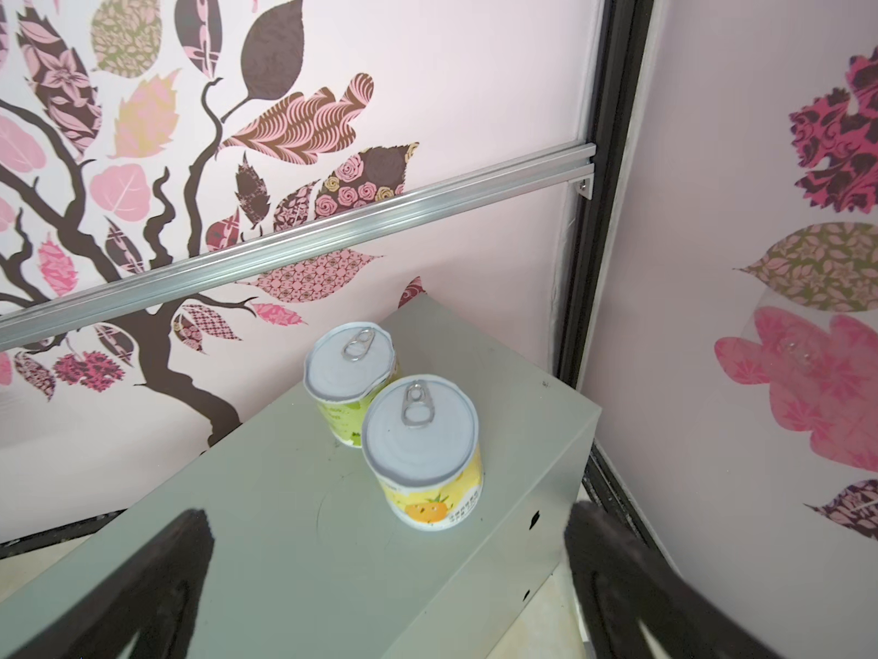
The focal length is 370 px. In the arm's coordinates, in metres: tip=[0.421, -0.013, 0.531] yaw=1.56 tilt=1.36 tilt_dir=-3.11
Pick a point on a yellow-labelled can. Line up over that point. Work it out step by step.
Yellow-labelled can: at (422, 451)
Going straight down, the gripper lands: below the image
Error right in the image ≈ 0.001 m
Error up in the image ≈ 0.082 m
Image right, in the arm's axes = (cos(yaw), sin(yaw)) = (cos(1.56), sin(1.56)) = (0.011, 1.000)
Image up, in the arm's axes = (-sin(yaw), cos(yaw)) = (-1.000, 0.011)
Move = error right * image right + error up * image up = 0.001 * (0.011, 1.000) + 0.082 * (-1.000, 0.011) = (-0.082, 0.002) m
New position = tip + move = (0.421, -0.013) + (-0.082, 0.002) = (0.339, -0.011) m
Length of the move = sqrt((-0.082)^2 + 0.002^2) = 0.082 m
Lined up before moving (within 0.02 m)? 0.082 >= 0.02, so no
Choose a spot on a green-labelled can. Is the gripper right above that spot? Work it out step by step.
Green-labelled can: at (351, 387)
Going straight down, the gripper lands: below the image
Error right in the image ≈ -0.046 m
Error up in the image ≈ 0.134 m
Image right, in the arm's axes = (cos(yaw), sin(yaw)) = (cos(1.56), sin(1.56)) = (0.011, 1.000)
Image up, in the arm's axes = (-sin(yaw), cos(yaw)) = (-1.000, 0.011)
Move = error right * image right + error up * image up = -0.046 * (0.011, 1.000) + 0.134 * (-1.000, 0.011) = (-0.135, -0.045) m
New position = tip + move = (0.421, -0.013) + (-0.135, -0.045) = (0.286, -0.058) m
Length of the move = sqrt((-0.135)^2 + (-0.045)^2) = 0.142 m
Lined up (within 0.02 m)? 0.142 >= 0.02, so no
